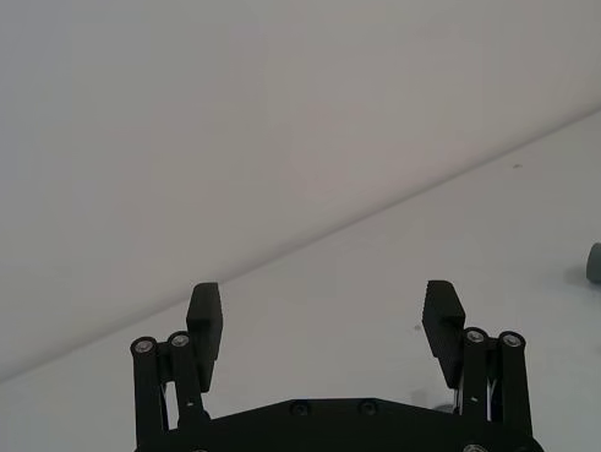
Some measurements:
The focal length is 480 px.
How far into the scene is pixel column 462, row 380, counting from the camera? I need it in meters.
0.134
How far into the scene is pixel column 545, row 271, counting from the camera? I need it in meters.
0.376
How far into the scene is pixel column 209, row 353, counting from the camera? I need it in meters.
0.151
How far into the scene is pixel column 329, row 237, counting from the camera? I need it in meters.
0.489
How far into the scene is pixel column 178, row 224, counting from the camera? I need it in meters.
0.401
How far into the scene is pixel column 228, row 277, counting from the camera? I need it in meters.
0.447
